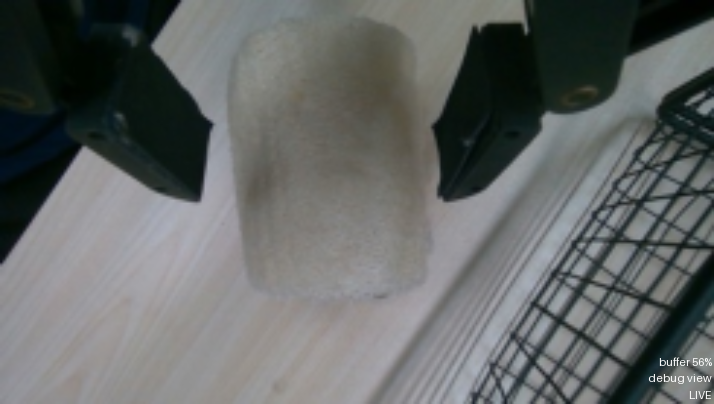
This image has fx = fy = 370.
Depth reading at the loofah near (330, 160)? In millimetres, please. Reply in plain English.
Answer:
About 98 millimetres.
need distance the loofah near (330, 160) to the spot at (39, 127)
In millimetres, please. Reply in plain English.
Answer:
I get 255 millimetres.
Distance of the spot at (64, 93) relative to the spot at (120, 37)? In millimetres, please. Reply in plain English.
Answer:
About 15 millimetres apart.
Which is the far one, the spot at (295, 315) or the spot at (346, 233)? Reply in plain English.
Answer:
The spot at (295, 315).
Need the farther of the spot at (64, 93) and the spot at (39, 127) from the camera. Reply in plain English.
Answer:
The spot at (39, 127), by depth.
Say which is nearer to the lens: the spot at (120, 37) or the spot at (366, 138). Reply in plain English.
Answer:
That would be the spot at (120, 37).
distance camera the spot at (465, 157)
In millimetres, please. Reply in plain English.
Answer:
I'd say 81 millimetres.
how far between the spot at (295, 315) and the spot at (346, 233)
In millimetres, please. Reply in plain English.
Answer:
roughly 77 millimetres
